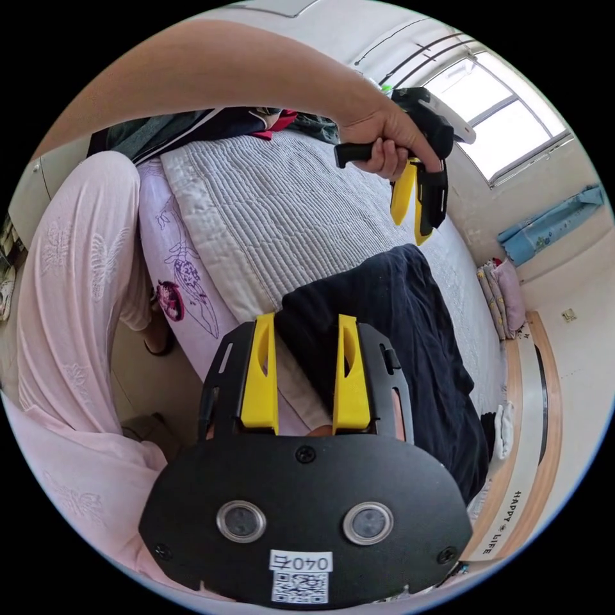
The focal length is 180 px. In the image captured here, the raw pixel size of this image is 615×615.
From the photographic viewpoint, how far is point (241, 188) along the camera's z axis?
24.0 cm

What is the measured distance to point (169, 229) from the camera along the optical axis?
179 mm

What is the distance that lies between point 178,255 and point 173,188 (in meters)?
0.132

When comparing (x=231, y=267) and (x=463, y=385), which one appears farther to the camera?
(x=463, y=385)

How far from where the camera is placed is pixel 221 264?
0.196m

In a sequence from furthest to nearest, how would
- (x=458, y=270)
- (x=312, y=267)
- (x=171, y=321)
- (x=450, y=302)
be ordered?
(x=458, y=270) > (x=450, y=302) > (x=312, y=267) > (x=171, y=321)

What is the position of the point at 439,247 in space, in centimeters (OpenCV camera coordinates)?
(66.0, -34.1, 74.5)

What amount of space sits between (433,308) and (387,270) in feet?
0.535

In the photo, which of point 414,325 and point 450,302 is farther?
point 450,302

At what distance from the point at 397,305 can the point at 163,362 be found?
81.5 centimetres

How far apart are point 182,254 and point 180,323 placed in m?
0.086

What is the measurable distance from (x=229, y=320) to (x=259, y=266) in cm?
7.8

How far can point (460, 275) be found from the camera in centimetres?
82.9

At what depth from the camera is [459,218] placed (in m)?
1.386

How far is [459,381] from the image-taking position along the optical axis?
0.325m

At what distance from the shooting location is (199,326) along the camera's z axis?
0.575 ft

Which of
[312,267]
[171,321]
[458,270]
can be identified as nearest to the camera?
[171,321]

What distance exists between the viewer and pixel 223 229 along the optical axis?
20.8 cm

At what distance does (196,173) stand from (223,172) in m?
0.048

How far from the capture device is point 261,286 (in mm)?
211

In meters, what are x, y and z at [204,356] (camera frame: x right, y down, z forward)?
(-0.115, 0.046, 0.173)

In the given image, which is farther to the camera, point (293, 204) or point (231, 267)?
point (293, 204)

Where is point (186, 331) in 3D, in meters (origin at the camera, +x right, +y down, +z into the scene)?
(-0.138, 0.019, 0.173)
